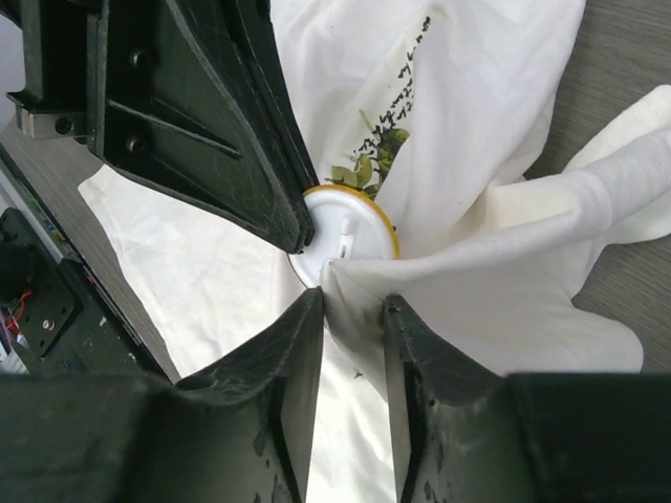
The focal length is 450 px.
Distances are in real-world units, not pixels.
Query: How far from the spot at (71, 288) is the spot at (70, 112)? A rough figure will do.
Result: About 0.36 m.
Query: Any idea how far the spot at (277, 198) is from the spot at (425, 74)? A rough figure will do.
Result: Estimated: 0.16 m.
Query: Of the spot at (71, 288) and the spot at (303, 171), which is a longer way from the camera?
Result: Probably the spot at (71, 288).
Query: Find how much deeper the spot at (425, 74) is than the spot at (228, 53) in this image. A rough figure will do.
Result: The gap is 0.12 m.
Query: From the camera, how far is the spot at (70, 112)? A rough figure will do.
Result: I'd say 0.16 m.
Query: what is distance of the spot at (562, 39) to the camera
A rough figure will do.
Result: Approximately 0.27 m.
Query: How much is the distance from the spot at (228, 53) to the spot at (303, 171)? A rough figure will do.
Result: Roughly 0.04 m.
